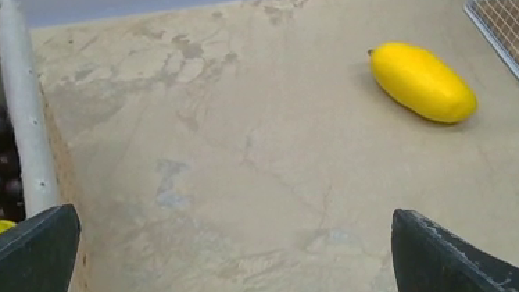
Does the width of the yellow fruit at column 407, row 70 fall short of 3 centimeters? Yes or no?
no
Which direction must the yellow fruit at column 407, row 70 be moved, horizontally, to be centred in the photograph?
left
